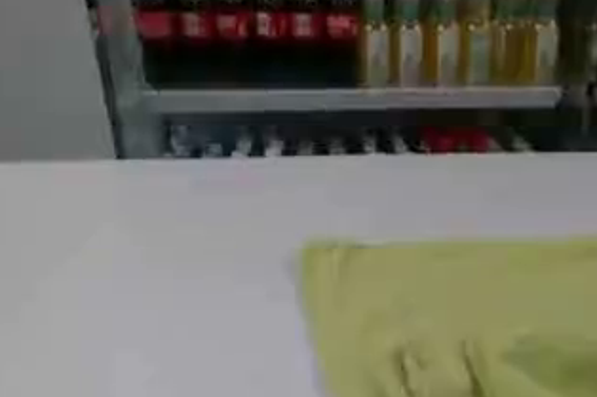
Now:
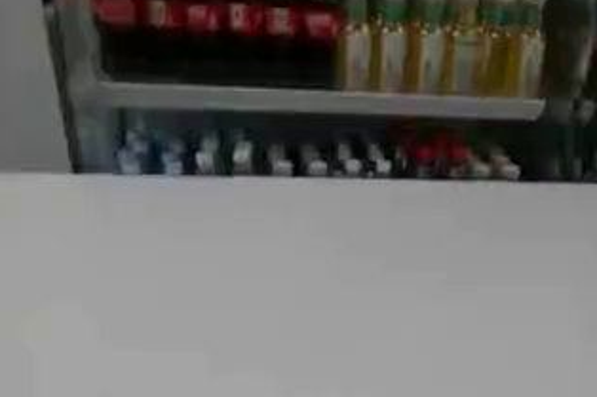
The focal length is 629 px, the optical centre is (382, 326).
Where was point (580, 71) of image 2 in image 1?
[593, 56]
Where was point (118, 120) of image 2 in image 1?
[163, 128]
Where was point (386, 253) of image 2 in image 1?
[368, 213]
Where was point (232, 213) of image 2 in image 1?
[239, 186]
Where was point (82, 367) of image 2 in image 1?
[103, 298]
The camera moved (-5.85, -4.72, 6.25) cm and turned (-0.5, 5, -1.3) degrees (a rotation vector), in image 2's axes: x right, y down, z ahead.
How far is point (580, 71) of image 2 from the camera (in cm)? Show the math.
Match in image 1: (593, 56)
Lens distortion: small
Corrected for the turn = (593, 56) rotated by (0.5, -5, 1.3) degrees = (540, 61)
Shift in x = 540 - 580 = -40 px
Pixels from centre = 540 - 382 = 158 px
Depth = (focal length × move right - pixels from centre × move ahead) / shift = (629 × (-5.85) - 158 × 6.25) / (-40) = (-3679.65 - 987.5) / (-40) = -4667.15 / (-40) = 116.7 cm
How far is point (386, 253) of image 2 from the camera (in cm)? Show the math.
Match in image 1: (368, 213)
Lens distortion: small
Corrected for the turn = (368, 213) rotated by (0.5, -5, 1.3) degrees = (315, 206)
Shift in x = 315 - 386 = -71 px
Pixels from centre = 315 - 382 = -67 px
Depth = (focal length × move right - pixels from centre × move ahead) / shift = (629 × (-5.85) - (-67) × 6.25) / (-71) = (-3679.65 - (-418.75)) / (-71) = -3260.9 / (-71) = 45.9 cm
